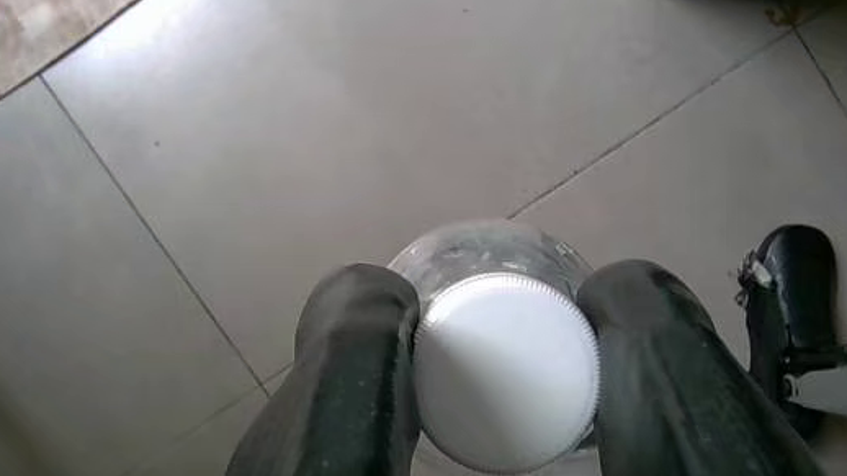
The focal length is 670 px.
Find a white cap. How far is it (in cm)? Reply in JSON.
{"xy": [506, 354], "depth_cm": 9.0}
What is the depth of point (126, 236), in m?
0.628
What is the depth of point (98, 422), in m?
0.645
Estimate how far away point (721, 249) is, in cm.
61.4
